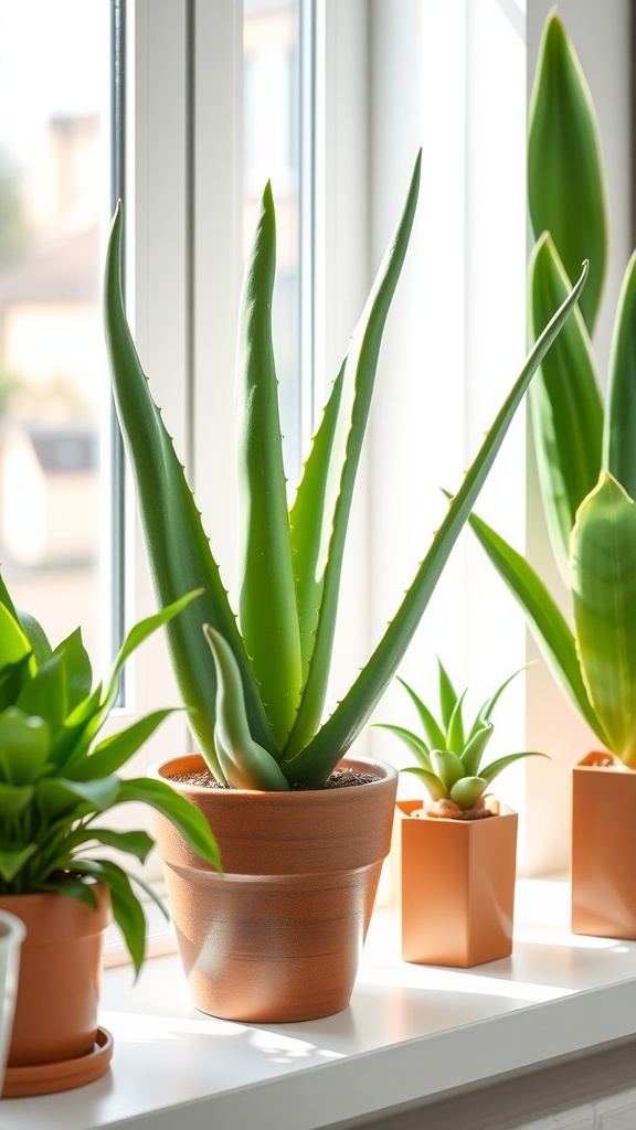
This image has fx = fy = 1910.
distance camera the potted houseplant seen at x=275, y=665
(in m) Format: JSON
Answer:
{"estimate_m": 1.16}
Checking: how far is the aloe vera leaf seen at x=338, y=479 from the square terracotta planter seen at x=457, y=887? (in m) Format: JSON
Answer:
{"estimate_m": 0.28}
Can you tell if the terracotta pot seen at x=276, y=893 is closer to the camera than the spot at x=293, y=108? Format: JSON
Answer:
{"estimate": true}
